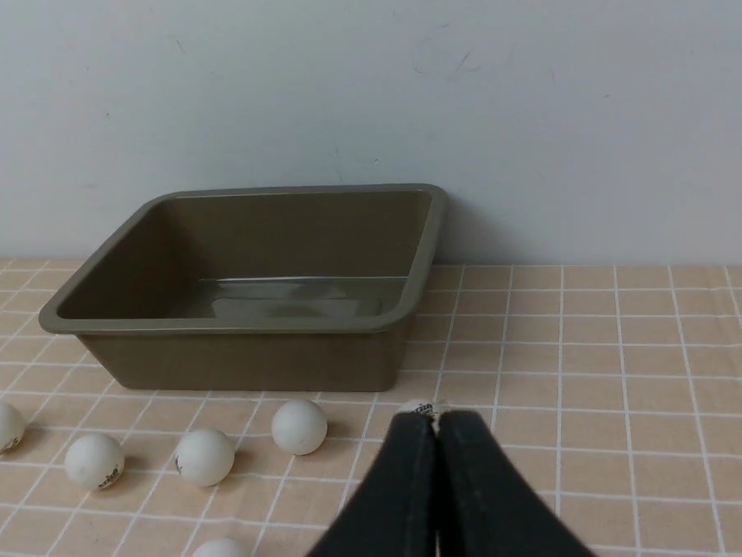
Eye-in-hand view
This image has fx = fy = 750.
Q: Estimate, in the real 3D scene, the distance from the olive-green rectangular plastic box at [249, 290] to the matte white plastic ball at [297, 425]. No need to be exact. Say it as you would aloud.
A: two hundred fifty-two millimetres
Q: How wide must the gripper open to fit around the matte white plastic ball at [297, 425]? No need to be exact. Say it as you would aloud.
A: thirty-nine millimetres
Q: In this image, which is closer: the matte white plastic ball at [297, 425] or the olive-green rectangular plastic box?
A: the matte white plastic ball
